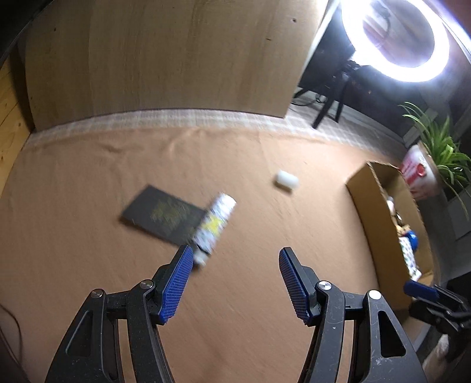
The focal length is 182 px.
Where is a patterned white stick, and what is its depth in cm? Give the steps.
Position in the image: (215, 227)
Edges: (200, 223), (220, 233)
Apparent size = sqrt((220 - 200)^2 + (233 - 223)^2) = 22 px
Physical size ≈ 2.3 cm
Depth = focal length * physical size / apparent size = 182 * 2.3 / 22 = 19.0 cm
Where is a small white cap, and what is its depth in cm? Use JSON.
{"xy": [286, 179], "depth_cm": 24.0}
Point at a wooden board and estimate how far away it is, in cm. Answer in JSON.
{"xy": [165, 59], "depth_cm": 20.1}
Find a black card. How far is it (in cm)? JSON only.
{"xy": [162, 215], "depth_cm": 18.2}
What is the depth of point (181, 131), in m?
0.248
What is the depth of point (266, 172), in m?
0.249
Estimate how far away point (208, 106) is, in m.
0.291
